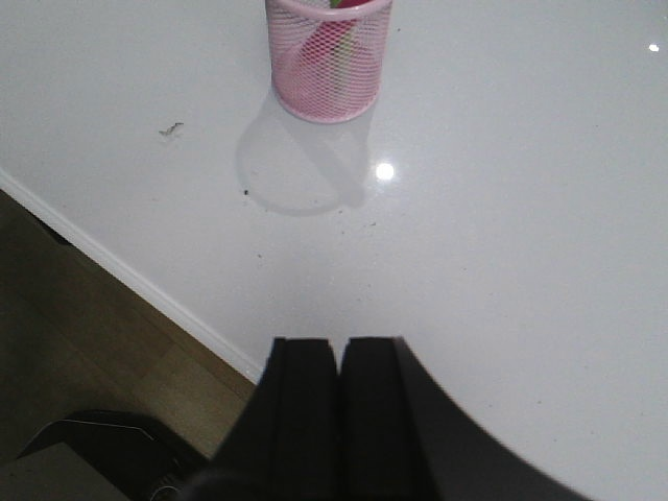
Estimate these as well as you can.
### Please report the distance between the lens and point x=471, y=291.
31.9 centimetres

### Report the depth value at point x=534, y=52.
40.6 centimetres

### How far away from the viewer does point x=523, y=407 sit?
29.0 centimetres

### Depth check: which is nearer the camera, point x=337, y=294 or point x=164, y=106?
point x=337, y=294

### distance from camera to point x=338, y=412?
9.1 centimetres

